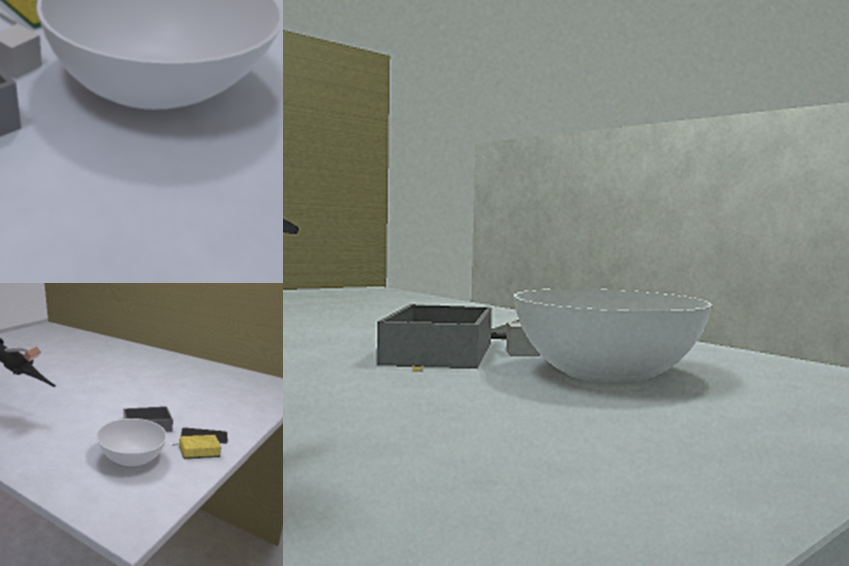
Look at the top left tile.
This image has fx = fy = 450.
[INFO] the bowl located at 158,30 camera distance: 45 centimetres
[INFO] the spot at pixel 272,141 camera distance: 36 centimetres
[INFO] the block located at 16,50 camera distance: 39 centimetres
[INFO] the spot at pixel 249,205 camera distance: 31 centimetres
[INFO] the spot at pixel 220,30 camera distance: 43 centimetres
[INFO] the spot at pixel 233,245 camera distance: 28 centimetres
